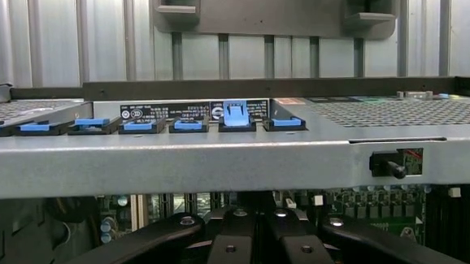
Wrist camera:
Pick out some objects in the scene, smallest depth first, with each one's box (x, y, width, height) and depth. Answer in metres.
- black toggle switch: [369, 151, 38, 29], 0.113 m
- blue plastic latch: [20, 123, 30, 9], 0.128 m
- blue plastic latch: [124, 123, 30, 8], 0.131 m
- blue plastic latch: [75, 119, 35, 7], 0.131 m
- blue plastic latch: [272, 118, 30, 9], 0.133 m
- blue plastic latch: [224, 100, 26, 27], 0.146 m
- green circuit board: [98, 195, 34, 47], 0.258 m
- green circuit board: [324, 187, 101, 58], 0.270 m

